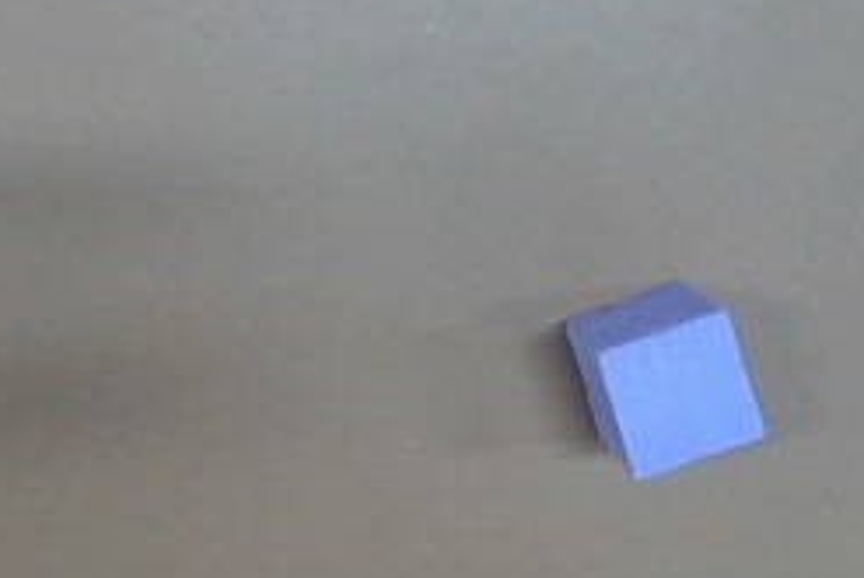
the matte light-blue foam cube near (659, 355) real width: 6.3 centimeters
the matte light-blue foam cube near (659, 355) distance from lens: 56.4 centimeters
